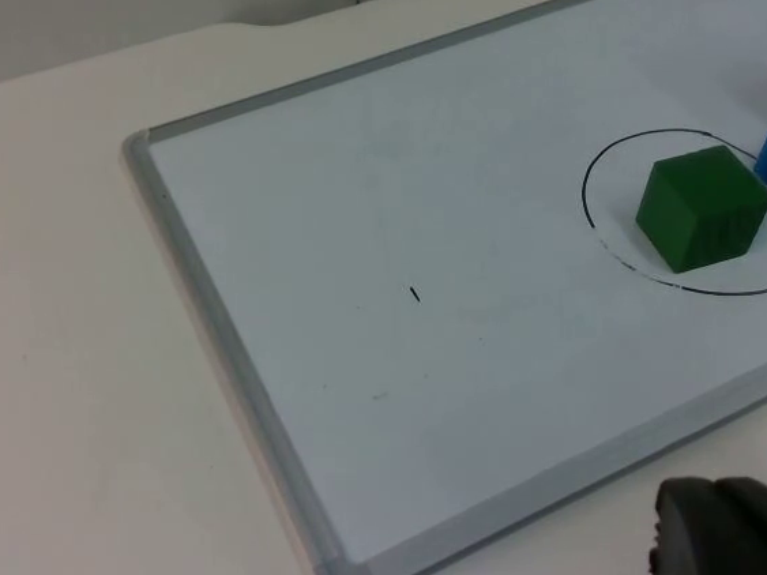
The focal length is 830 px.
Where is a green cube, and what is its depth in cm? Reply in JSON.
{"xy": [703, 206], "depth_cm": 47.7}
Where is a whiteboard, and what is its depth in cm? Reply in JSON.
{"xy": [447, 349], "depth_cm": 48.0}
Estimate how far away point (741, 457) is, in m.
0.43
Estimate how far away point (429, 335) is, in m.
0.49
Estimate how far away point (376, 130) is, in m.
0.61
